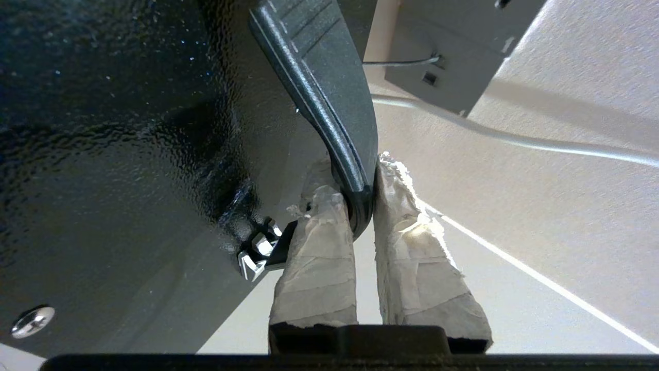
### How far is pixel (605, 30) from me, looking through this camera? In cm, please. No need to be exact.
19cm

### Is pixel (527, 249) more in the foreground than pixel (581, 88)? Reply YES or NO.
NO

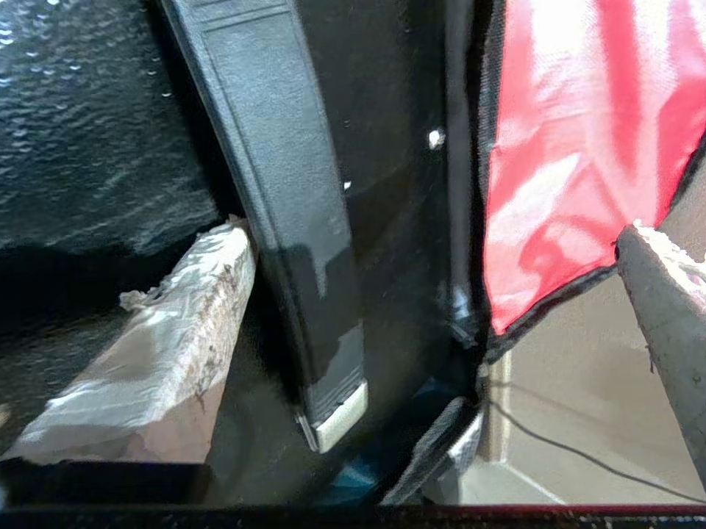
### How far is pixel (626, 36) from me, looking through this camera? In cm, please. No need to be exact.
20cm

### Is pixel (197, 397) more in the foreground than pixel (216, 147)? Reply YES or NO.
YES

